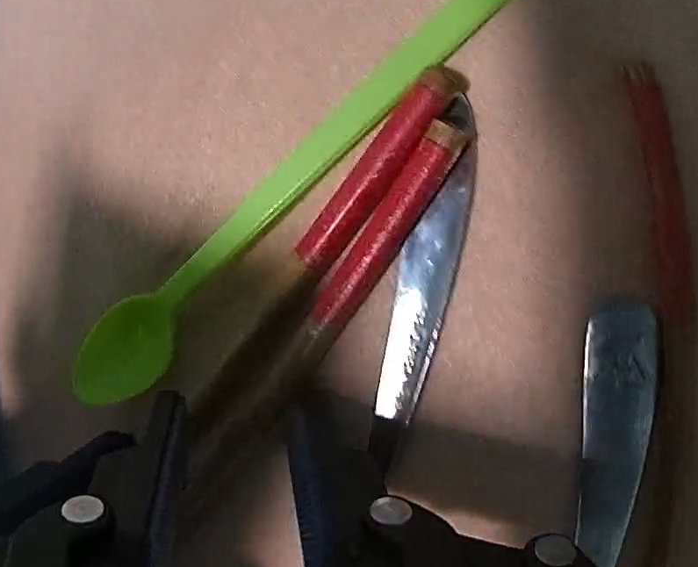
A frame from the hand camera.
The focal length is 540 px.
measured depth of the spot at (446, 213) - 11 cm
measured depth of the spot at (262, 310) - 12 cm
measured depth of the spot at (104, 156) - 14 cm
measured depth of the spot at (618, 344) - 10 cm
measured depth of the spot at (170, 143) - 13 cm
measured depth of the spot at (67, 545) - 6 cm
